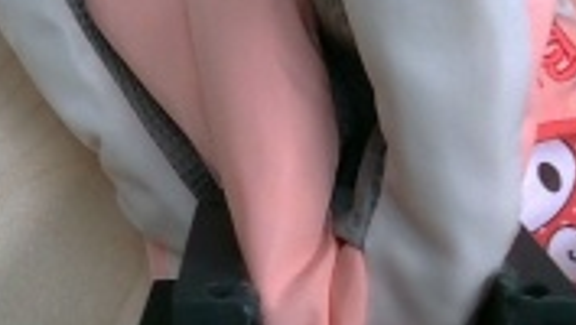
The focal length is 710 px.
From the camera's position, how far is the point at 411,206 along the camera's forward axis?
7.5cm

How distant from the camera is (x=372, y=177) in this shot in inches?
3.18

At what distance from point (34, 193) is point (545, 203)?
87mm

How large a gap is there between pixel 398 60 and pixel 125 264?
3.06 inches

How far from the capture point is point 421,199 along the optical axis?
0.074 meters

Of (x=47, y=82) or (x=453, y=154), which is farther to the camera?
(x=47, y=82)

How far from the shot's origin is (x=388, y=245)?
0.256ft

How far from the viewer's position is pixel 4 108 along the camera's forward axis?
0.132 m

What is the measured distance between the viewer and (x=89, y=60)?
9.3cm

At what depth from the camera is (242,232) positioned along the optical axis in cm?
7.9

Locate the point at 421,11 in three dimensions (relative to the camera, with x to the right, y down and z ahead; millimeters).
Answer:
(12, -14, 66)

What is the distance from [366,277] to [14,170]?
3.02 inches

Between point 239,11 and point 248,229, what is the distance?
2.4cm

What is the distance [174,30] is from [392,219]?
0.036 metres

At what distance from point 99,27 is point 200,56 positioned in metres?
0.019

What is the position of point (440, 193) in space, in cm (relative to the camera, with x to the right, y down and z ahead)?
(1.6, 0.3, 7.3)

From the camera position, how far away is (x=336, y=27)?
3.12 inches

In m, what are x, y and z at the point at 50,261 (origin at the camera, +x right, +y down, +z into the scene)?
(-0.042, 0.018, 0.123)

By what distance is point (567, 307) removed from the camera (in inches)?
2.87
